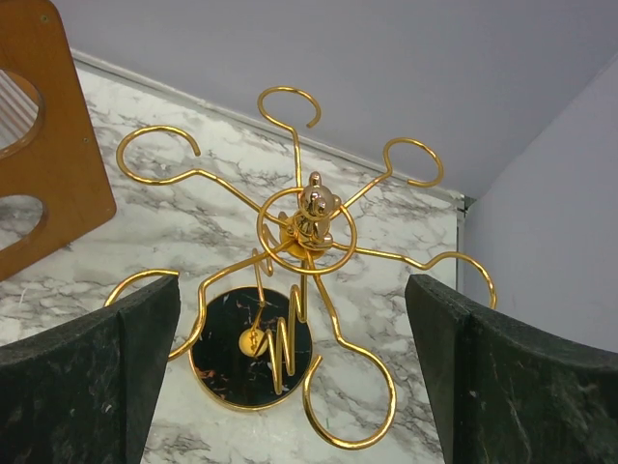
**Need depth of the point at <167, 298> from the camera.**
0.133 m

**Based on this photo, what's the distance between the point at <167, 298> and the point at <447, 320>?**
0.092 m

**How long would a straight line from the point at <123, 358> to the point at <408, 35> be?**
0.576 m

